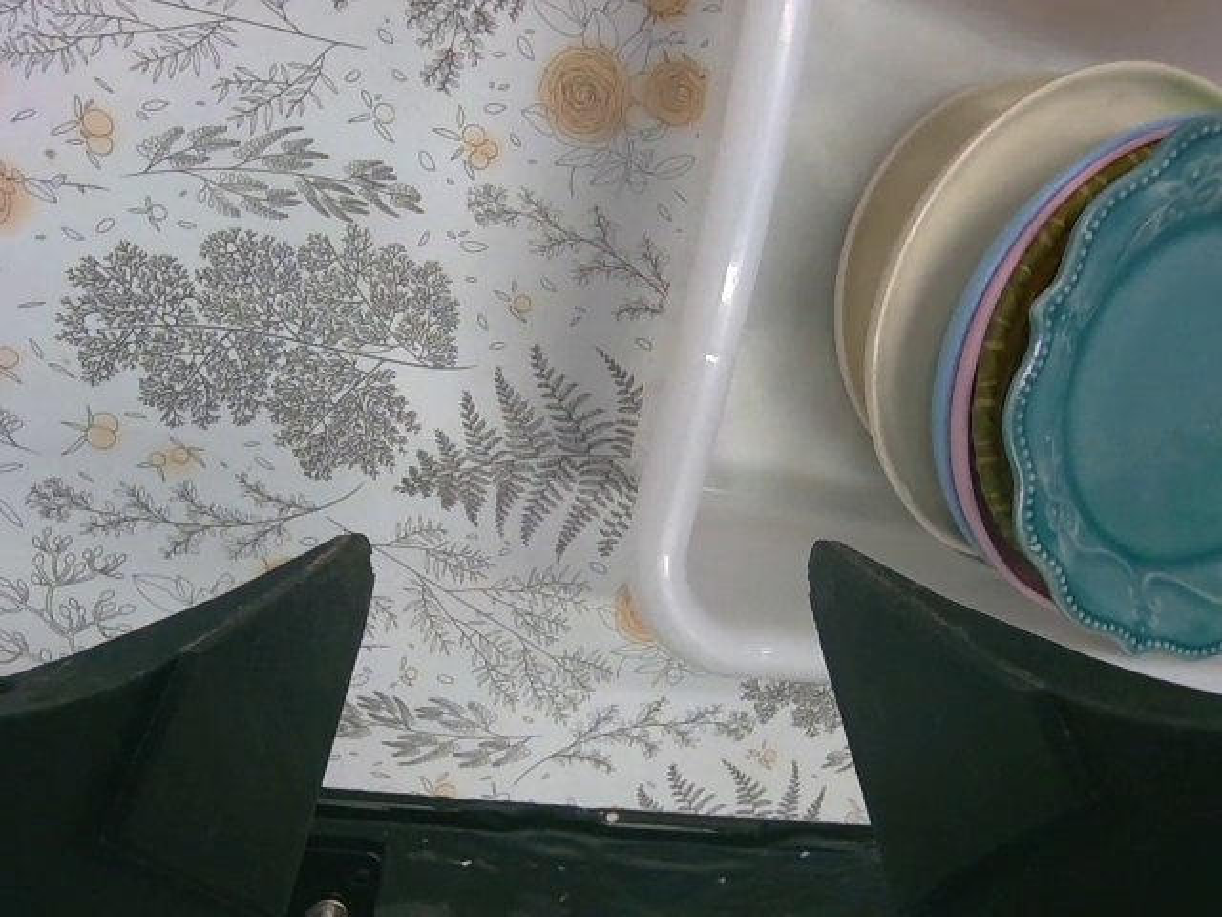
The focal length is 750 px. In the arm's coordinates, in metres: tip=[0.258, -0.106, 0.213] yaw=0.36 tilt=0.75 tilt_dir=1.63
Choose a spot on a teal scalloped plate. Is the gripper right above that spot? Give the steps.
Teal scalloped plate: at (1114, 409)
Where the gripper would land: (477, 435)
Offset right in the image ≈ 0.223 m
Offset up in the image ≈ 0.018 m
Image right, in the arm's axes = (cos(yaw), sin(yaw)) = (cos(0.36), sin(0.36)) = (0.936, 0.352)
Image up, in the arm's axes = (-sin(yaw), cos(yaw)) = (-0.352, 0.936)
Move = offset right * image right + offset up * image up = 0.223 * (0.936, 0.352) + 0.018 * (-0.352, 0.936) = (0.202, 0.095) m
New position = tip + move = (0.258, -0.106) + (0.202, 0.095) = (0.460, -0.011) m
Distance to move = sqrt(0.202^2 + 0.095^2) = 0.223 m
Lined up (within 0.02 m)? 0.223 >= 0.02, so no
